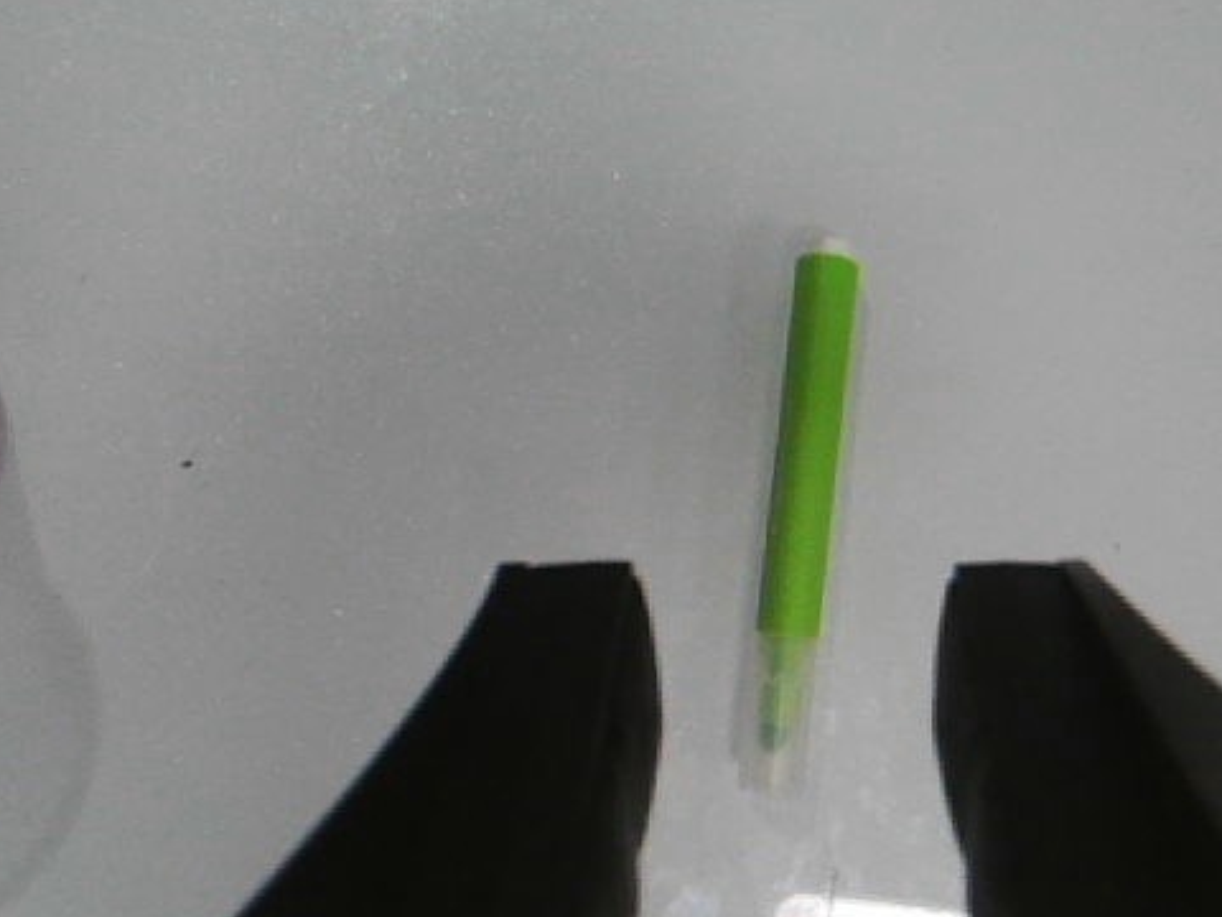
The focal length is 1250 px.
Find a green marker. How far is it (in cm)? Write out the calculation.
Location: (828, 273)
Edge pixels: (773, 494), (834, 501)
Span in pixels = √((834 - 773)² + (501 - 494)²) = 61 px
Actual span ≈ 1.5 cm
Depth = focal length · actual span / span in pixels = 1250 · 1.5 / 61 = 30.7 cm
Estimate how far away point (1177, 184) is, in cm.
33.8
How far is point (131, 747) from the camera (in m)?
0.298
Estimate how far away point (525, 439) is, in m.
0.316
